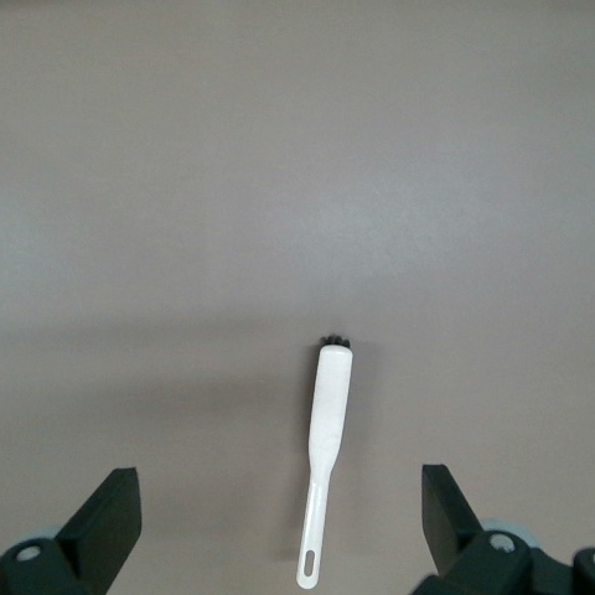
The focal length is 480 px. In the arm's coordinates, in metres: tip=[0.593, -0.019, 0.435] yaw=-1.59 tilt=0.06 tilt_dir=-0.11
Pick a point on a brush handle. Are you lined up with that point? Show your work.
Brush handle: at (319, 489)
Where the gripper would land: (299, 327)
Error right in the image ≈ 0.020 m
Error up in the image ≈ -0.185 m
Image right, in the arm's axes = (cos(yaw), sin(yaw)) = (cos(-1.59), sin(-1.59)) = (-0.019, -1.000)
Image up, in the arm's axes = (-sin(yaw), cos(yaw)) = (1.000, -0.019)
Move = error right × image right + error up × image up = 0.020 × (-0.019, -1.000) + (-0.185) × (1.000, -0.019) = (-0.185, -0.016) m
Goal = tip + move = (0.593, -0.019) + (-0.185, -0.016) = (0.408, -0.035) m
Distance to move = √((-0.185)² + (-0.016)²) = 0.186 m
Lined up (within 0.02 m)? 0.186 ≥ 0.02, so no
